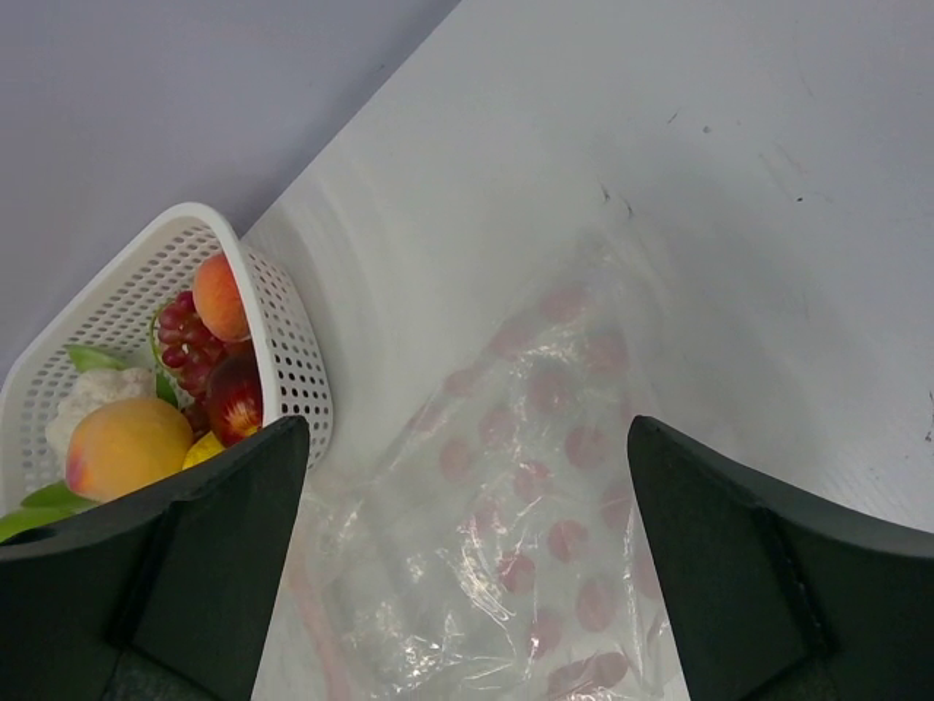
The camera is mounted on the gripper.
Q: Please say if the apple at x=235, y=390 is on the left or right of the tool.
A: left
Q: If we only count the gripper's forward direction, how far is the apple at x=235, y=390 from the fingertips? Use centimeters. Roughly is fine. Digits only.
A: 15
